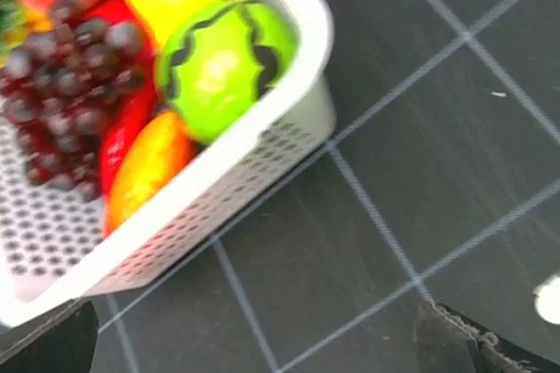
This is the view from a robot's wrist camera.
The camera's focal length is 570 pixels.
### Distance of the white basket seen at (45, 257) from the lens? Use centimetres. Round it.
38 cm

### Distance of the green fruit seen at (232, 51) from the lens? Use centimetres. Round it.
28 cm

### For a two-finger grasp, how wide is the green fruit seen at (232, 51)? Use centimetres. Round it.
7 cm

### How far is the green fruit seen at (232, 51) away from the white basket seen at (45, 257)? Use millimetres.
198 mm

